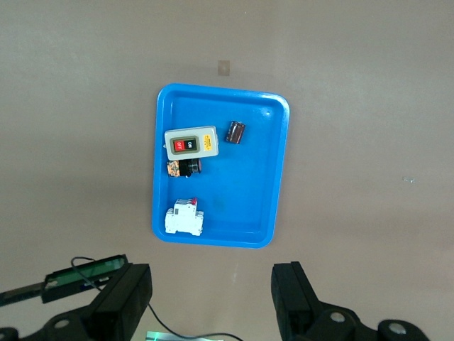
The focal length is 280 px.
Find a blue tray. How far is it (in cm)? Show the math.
Location: (235, 188)
Edge pixels: (210, 244), (225, 88)
Size in the image = √((225 − 210)² + (244 − 88)²) = 157 px
True size ≈ 32.9 cm
Distance from the camera = focal length × true size ÷ size in the image = 280 × 32.9 ÷ 157 = 58.7 cm
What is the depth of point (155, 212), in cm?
58.0
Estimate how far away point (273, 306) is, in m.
0.67
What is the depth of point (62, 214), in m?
0.61
